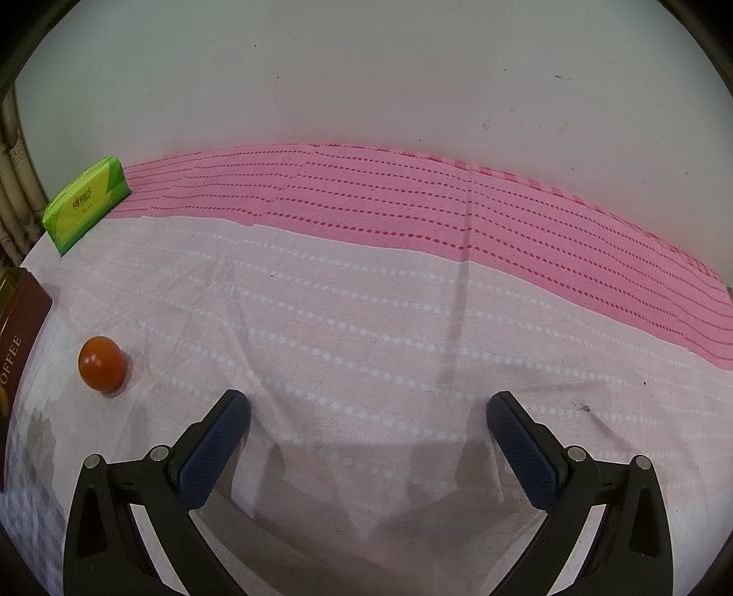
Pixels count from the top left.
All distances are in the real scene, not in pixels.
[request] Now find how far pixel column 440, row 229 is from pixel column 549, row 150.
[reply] 16.8 centimeters.
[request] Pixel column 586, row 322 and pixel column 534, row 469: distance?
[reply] 12.0 centimeters.
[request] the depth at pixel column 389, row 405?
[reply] 11.2 centimeters.
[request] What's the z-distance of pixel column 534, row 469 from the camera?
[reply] 6.1 centimeters.
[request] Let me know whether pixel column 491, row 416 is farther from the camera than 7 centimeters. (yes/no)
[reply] Yes.
